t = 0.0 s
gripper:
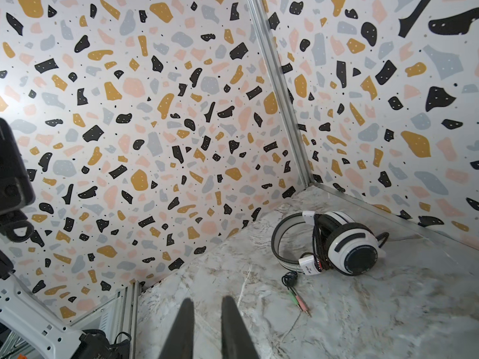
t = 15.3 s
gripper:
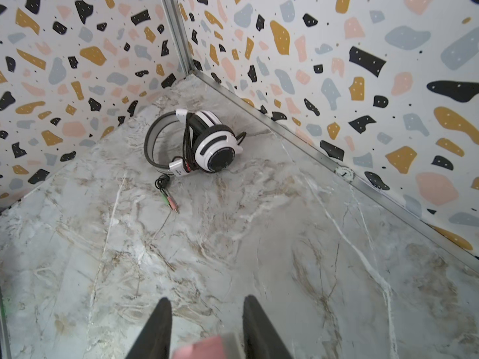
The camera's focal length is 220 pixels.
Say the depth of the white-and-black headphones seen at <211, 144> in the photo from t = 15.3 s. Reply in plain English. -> In camera coordinates, the white-and-black headphones seen at <211, 144> in the photo from t = 15.3 s has a depth of 443 millimetres.
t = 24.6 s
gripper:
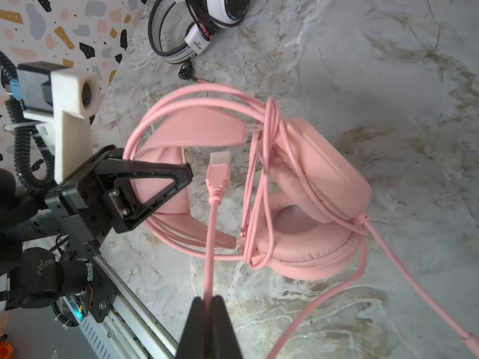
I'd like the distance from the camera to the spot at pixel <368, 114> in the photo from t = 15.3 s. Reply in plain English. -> The scene depth at the spot at pixel <368, 114> in the photo from t = 15.3 s is 410 millimetres.
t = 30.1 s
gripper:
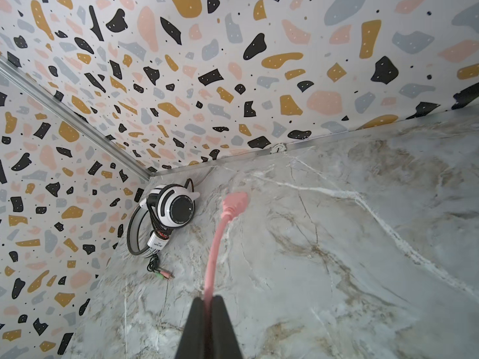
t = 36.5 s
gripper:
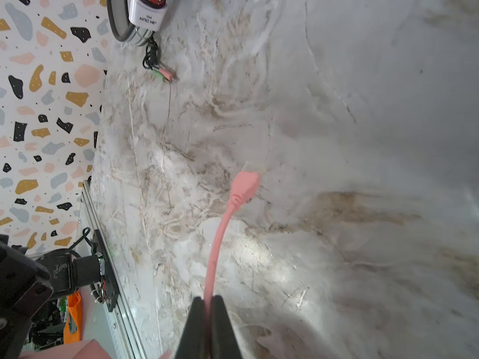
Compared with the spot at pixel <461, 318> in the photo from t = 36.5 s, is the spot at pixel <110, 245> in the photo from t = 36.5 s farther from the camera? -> Yes.
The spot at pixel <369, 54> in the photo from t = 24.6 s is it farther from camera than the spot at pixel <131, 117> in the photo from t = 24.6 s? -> No.
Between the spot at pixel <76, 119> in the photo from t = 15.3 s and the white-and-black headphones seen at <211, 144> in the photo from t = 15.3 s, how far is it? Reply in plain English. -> The 3D distance between the white-and-black headphones seen at <211, 144> in the photo from t = 15.3 s and the spot at pixel <76, 119> in the photo from t = 15.3 s comes to 455 millimetres.
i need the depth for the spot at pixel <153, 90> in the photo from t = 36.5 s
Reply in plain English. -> The z-distance from the camera to the spot at pixel <153, 90> in the photo from t = 36.5 s is 351 millimetres.
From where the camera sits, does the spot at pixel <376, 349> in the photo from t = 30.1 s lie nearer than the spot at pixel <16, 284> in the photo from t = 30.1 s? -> Yes.
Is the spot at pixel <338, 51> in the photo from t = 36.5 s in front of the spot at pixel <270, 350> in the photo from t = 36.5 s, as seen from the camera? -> Yes.
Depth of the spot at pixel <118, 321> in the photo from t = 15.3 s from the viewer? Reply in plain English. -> The z-distance from the camera to the spot at pixel <118, 321> in the photo from t = 15.3 s is 375 millimetres.
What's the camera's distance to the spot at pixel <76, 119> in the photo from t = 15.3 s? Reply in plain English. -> Measured from the camera, the spot at pixel <76, 119> in the photo from t = 15.3 s is 586 millimetres away.
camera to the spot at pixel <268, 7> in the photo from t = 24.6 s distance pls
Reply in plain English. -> From the lens, the spot at pixel <268, 7> in the photo from t = 24.6 s is about 433 millimetres away.
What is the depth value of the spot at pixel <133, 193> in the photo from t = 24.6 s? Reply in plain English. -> The spot at pixel <133, 193> in the photo from t = 24.6 s lies at roughly 198 millimetres from the camera.
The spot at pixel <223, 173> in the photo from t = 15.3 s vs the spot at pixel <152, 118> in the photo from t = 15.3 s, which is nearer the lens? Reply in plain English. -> Checking the spot at pixel <223, 173> in the photo from t = 15.3 s against the spot at pixel <152, 118> in the photo from t = 15.3 s, the one with less depth is the spot at pixel <223, 173> in the photo from t = 15.3 s.
